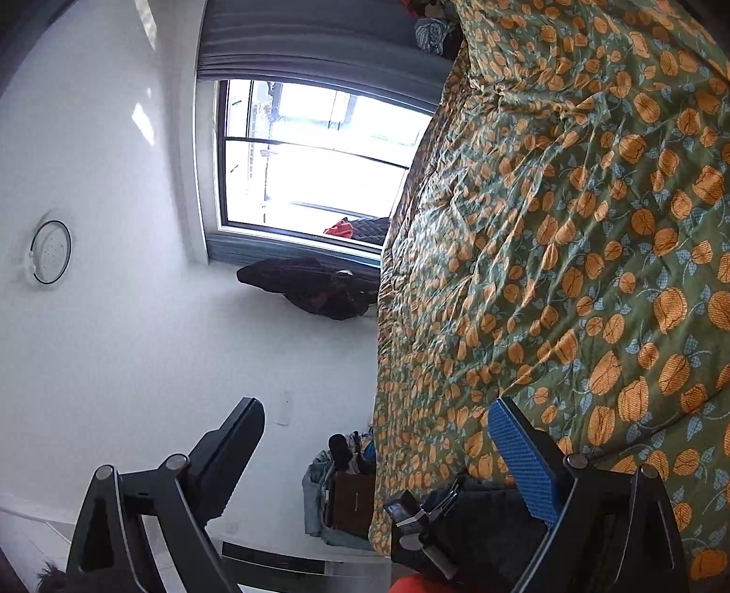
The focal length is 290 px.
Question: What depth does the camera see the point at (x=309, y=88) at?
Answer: 191 cm

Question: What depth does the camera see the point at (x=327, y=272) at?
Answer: 271 cm

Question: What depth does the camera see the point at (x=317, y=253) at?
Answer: 292 cm

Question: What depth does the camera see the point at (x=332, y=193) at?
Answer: 283 cm

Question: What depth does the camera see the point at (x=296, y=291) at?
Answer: 268 cm

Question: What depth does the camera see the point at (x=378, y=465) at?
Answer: 101 cm

